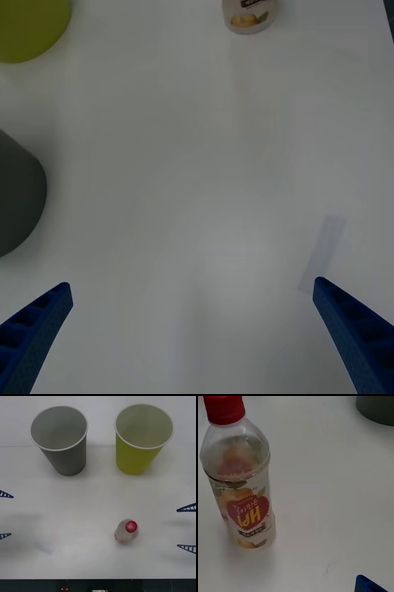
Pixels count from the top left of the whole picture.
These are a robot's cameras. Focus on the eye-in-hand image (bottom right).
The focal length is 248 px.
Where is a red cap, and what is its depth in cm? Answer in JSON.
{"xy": [223, 402], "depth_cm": 18.2}
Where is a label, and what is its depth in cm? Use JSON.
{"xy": [248, 515], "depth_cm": 26.9}
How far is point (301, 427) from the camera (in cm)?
48.7
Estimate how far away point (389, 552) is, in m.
0.320
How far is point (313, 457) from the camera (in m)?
0.434
